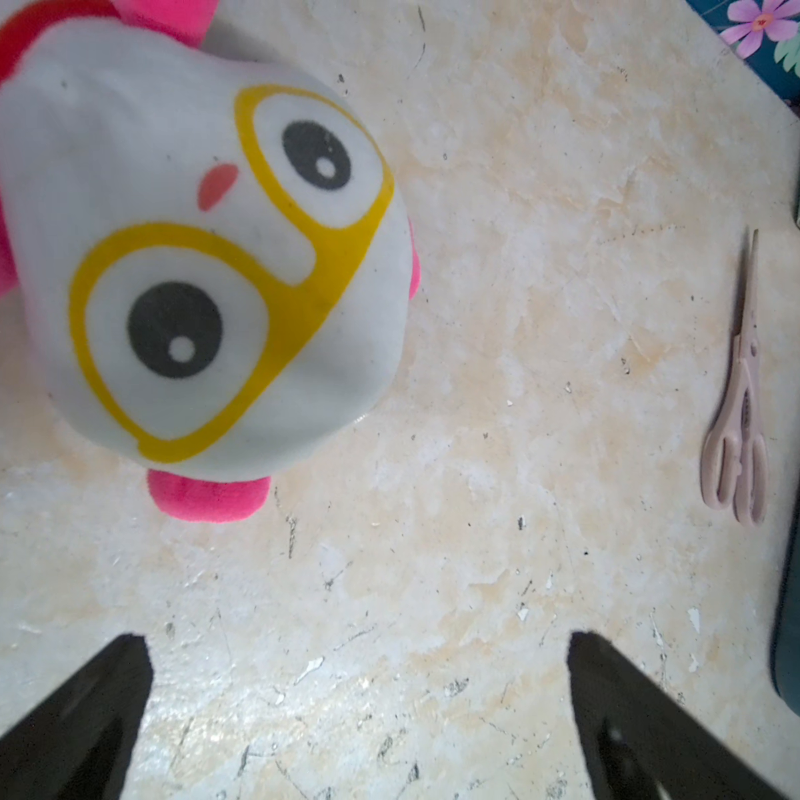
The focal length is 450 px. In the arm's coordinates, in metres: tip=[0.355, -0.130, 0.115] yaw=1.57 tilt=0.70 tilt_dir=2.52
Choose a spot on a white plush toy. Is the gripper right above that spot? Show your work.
White plush toy: at (199, 277)
Where the gripper would land: (259, 552)
Error right in the picture ~ -0.034 m
Error up in the picture ~ 0.078 m
Picture right, in the arm's axes = (cos(yaw), sin(yaw)) = (cos(1.57), sin(1.57)) = (0.001, 1.000)
Picture up, in the arm's axes = (-sin(yaw), cos(yaw)) = (-1.000, 0.001)
Move = error right * picture right + error up * picture up = -0.034 * (0.001, 1.000) + 0.078 * (-1.000, 0.001) = (-0.078, -0.034) m
Target = tip + move = (0.355, -0.130) + (-0.078, -0.034) = (0.277, -0.164) m
Length of the move = sqrt((-0.078)**2 + (-0.034)**2) = 0.085 m
Lined up (within 0.02 m)? 0.085 >= 0.02, so no
